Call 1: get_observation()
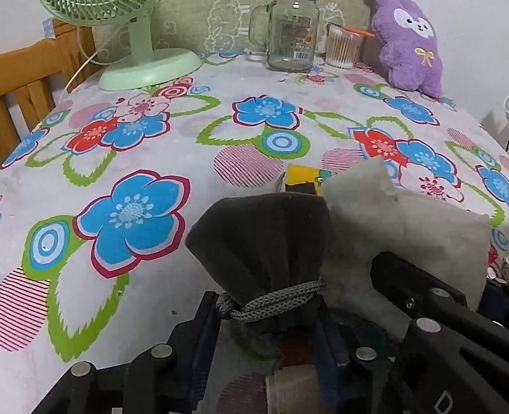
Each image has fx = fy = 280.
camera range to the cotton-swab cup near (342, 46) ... 0.413 m
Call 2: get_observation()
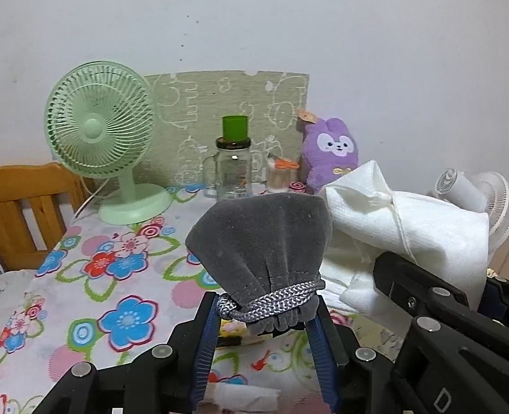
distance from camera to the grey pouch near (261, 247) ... 0.097 m
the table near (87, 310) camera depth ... 0.313 m
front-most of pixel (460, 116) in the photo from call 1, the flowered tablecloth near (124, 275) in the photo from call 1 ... the flowered tablecloth near (124, 275) in the photo from call 1
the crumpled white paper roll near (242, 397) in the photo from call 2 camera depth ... 0.210 m
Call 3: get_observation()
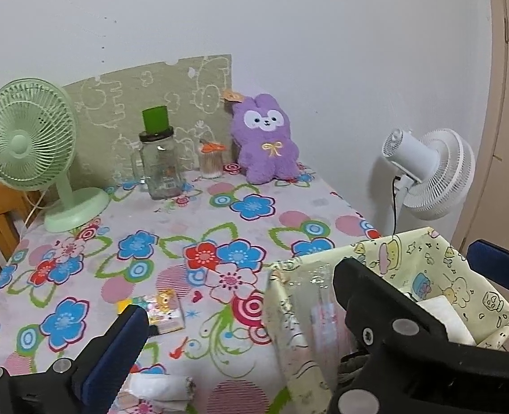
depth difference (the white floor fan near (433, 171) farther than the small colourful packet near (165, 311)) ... 0.369 m
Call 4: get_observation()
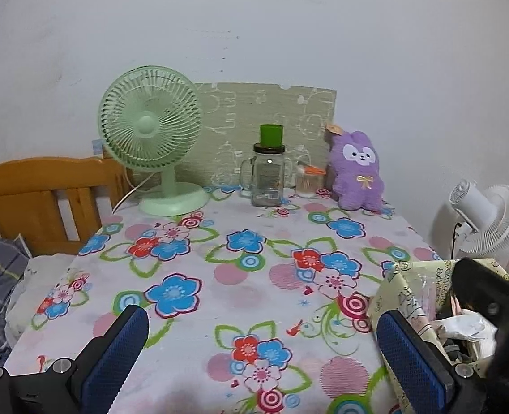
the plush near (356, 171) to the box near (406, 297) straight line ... 0.450 m
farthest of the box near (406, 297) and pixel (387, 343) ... the box near (406, 297)
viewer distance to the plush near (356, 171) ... 0.635 m
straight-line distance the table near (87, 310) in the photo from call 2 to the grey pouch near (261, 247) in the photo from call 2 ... 0.343 m
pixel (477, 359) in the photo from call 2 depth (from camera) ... 0.040 m
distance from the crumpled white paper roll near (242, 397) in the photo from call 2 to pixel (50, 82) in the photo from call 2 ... 0.777 m
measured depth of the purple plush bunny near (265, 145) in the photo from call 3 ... 0.576 m
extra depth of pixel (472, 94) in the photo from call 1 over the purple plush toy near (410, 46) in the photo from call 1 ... 0.169 m
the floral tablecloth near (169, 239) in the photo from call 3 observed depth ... 0.433 m
